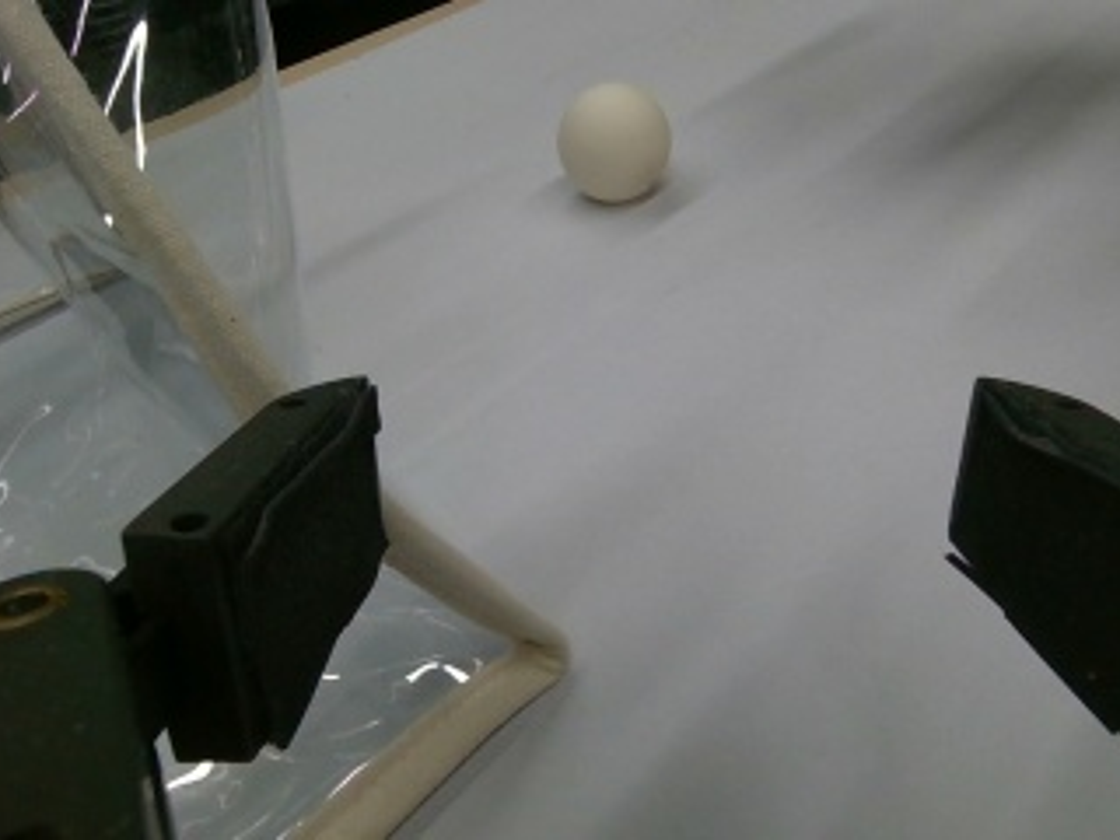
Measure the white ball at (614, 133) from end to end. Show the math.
Physical size ≈ 3.8 cm
Endpoints: (614, 85), (614, 201)
Size in the image = 201 - 85 = 116 px
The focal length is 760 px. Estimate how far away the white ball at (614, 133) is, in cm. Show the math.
Distance from the camera = focal length · physical size / size in the image = 760 · 3.8 / 116 = 24.9 cm
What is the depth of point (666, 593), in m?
0.16
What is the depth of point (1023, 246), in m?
0.23
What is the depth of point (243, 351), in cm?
9.1
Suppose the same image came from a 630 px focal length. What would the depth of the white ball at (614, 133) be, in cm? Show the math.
Distance from the camera = focal length · physical size / size in the image = 630 · 3.8 / 116 = 20.6 cm
